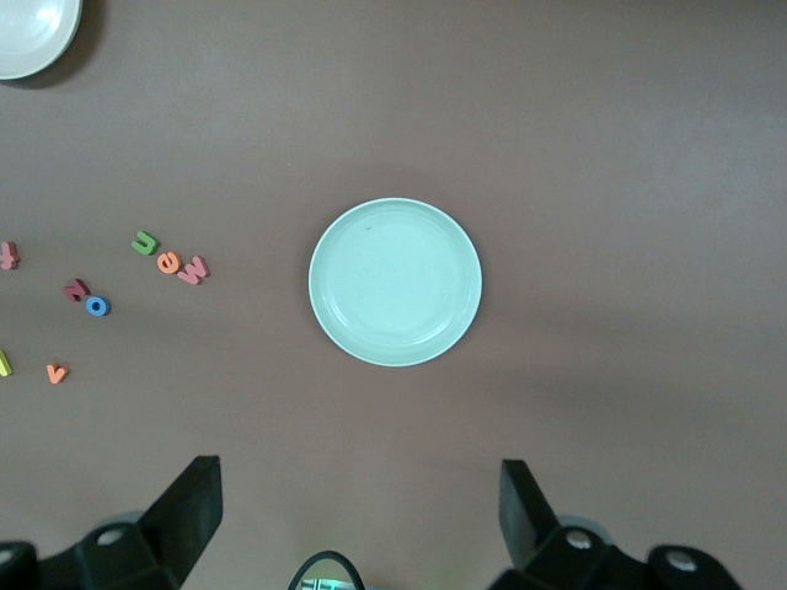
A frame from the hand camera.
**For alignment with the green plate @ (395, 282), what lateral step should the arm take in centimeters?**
1.3 cm right

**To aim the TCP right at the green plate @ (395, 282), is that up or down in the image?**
up

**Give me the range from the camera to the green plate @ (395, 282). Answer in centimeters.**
56.7 cm

